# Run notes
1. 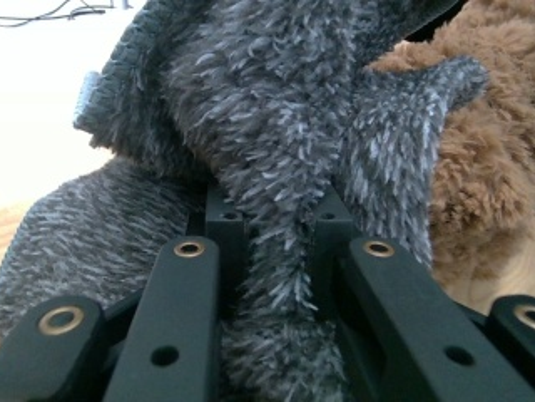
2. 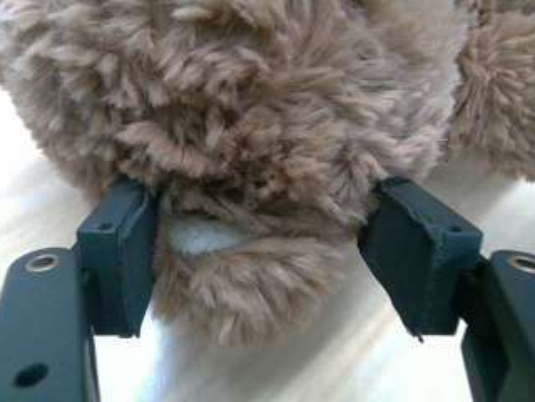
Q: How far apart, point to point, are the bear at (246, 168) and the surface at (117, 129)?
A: I'd say 1.2 inches.
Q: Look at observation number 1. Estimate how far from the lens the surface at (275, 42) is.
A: Around 3.6 inches.
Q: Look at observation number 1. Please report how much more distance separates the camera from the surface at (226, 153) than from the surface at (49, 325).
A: Depth difference is 1.4 inches.
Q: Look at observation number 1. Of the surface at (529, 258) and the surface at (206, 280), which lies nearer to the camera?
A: Going with the surface at (206, 280).
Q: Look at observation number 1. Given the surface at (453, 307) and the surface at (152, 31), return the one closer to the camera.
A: The surface at (453, 307), I think.
